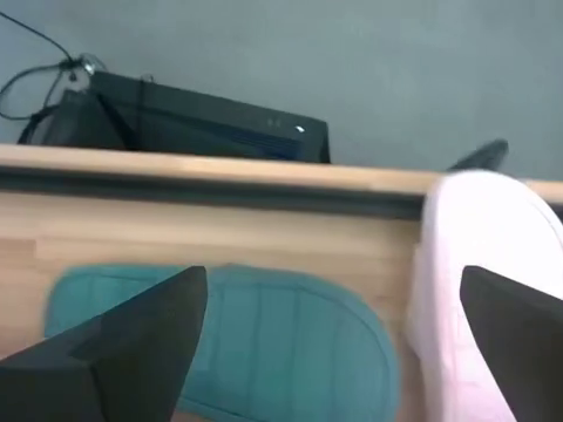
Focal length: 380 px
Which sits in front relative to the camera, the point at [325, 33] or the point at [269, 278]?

The point at [269, 278].

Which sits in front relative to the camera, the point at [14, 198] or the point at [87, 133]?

The point at [14, 198].

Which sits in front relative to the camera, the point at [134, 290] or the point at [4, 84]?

The point at [134, 290].

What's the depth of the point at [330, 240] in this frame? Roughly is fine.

30 centimetres.

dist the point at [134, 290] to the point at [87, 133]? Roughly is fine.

54 centimetres.

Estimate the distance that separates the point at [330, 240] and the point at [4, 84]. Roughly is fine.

140 centimetres.

